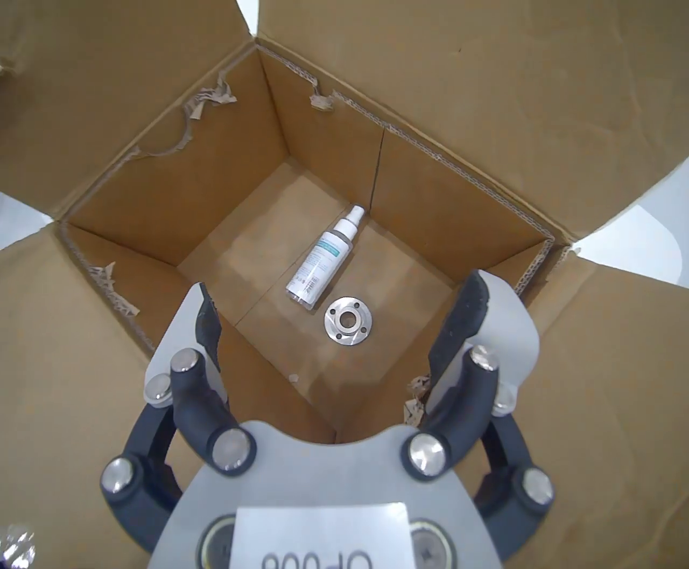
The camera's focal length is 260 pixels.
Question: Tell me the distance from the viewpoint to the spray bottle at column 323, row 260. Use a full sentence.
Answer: The spray bottle at column 323, row 260 is at a depth of 29.1 cm.

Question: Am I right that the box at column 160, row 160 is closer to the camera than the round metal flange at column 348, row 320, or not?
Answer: yes

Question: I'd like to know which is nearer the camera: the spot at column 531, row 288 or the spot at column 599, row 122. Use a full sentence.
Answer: Of the spot at column 599, row 122 and the spot at column 531, row 288, the one nearer the lens is the spot at column 599, row 122.

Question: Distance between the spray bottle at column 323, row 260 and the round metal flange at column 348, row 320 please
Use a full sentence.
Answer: Measured point to point, the spray bottle at column 323, row 260 and the round metal flange at column 348, row 320 are 7.8 cm apart.

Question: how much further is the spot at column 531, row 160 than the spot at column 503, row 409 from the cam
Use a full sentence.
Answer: The distance from the camera to the spot at column 531, row 160 minus the distance to the spot at column 503, row 409 comes out to 7.3 cm.

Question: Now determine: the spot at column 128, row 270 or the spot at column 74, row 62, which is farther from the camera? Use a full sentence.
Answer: Comparing the spot at column 74, row 62 and the spot at column 128, row 270, the more distant object is the spot at column 128, row 270.

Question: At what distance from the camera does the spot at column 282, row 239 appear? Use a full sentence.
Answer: Looking through the camera, the spot at column 282, row 239 is about 33.9 cm away.

